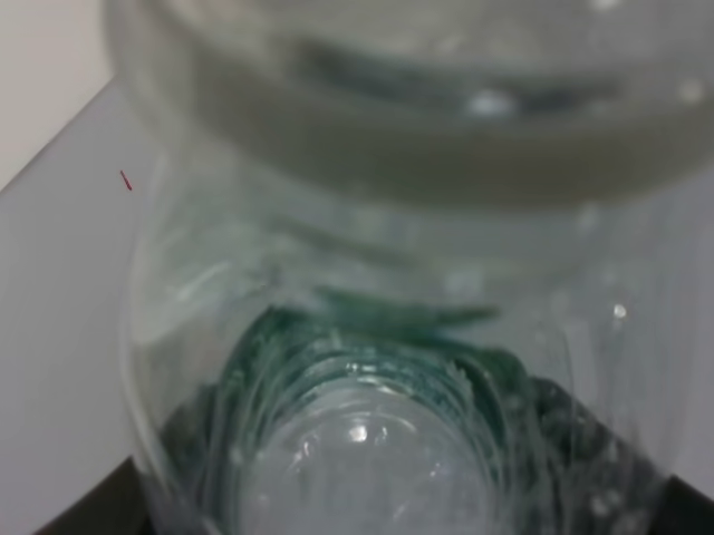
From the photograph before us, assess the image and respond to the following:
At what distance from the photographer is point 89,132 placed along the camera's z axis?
365 millimetres

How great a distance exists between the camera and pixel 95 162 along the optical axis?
37.2cm

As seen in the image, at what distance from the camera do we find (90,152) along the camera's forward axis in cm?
36.9

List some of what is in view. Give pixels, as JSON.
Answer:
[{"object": "blurred clear bottle", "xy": [368, 336]}]

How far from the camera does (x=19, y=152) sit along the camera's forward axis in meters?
0.343

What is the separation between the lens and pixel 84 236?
38.2 cm

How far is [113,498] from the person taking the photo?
0.106 metres

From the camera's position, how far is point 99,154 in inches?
14.61

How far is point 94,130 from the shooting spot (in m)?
0.365
